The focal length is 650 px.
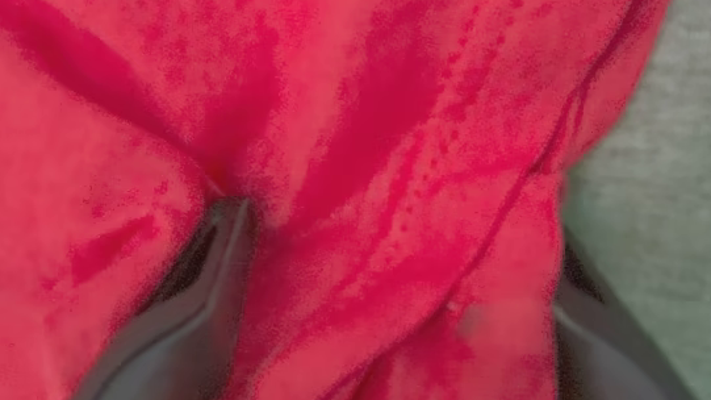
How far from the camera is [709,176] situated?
0.086m

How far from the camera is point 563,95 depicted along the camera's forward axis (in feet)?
0.303

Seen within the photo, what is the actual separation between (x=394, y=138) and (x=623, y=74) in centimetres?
3.4

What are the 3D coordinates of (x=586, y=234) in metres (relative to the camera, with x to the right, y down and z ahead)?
(0.034, 0.005, 0.093)

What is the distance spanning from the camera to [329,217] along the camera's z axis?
0.102 m

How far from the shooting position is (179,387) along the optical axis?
3.02 inches

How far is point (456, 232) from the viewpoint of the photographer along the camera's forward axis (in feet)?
0.304

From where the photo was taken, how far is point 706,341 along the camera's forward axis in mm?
88

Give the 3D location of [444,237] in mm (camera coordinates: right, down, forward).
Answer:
(13, 5, 93)

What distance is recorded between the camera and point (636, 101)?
0.294ft

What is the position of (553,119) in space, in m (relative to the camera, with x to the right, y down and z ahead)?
(0.029, -0.012, 0.093)

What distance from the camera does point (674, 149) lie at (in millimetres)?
88

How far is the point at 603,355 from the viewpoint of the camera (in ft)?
0.252

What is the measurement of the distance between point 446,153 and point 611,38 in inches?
1.12
